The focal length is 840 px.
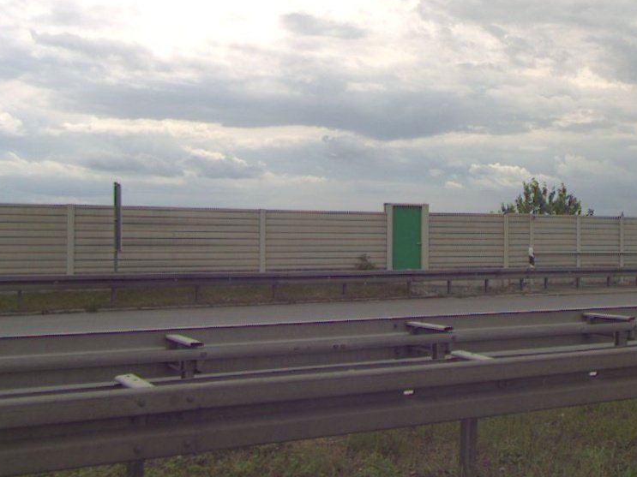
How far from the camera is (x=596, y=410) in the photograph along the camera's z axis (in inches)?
257

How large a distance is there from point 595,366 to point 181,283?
52.5ft

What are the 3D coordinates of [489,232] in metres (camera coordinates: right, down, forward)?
(5.14, -0.19, 25.52)

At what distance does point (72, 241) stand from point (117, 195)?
1668mm

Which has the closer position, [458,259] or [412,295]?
[412,295]

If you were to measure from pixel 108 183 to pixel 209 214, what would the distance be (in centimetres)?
293

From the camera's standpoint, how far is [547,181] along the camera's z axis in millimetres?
33401

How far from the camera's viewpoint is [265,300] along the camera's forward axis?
61.8ft

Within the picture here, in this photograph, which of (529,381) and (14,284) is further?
(14,284)

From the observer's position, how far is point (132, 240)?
20.5 m

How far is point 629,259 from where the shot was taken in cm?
2643

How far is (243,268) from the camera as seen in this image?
19961mm

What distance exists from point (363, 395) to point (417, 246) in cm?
2063

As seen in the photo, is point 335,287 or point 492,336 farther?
point 335,287

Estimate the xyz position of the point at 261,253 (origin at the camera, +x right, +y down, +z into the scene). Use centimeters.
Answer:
(-152, 36, 2219)

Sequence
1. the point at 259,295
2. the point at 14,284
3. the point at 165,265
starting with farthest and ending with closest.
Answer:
the point at 259,295 → the point at 165,265 → the point at 14,284

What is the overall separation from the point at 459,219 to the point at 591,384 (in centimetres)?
2040

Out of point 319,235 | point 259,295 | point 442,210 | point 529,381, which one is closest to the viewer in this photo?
point 529,381

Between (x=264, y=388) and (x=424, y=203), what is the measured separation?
21.2m

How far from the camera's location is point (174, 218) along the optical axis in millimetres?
21008

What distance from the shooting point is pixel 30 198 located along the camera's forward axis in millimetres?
19232

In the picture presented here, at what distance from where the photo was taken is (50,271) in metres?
17.7

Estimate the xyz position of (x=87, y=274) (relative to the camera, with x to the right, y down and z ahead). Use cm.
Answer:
(-497, 75, 1814)
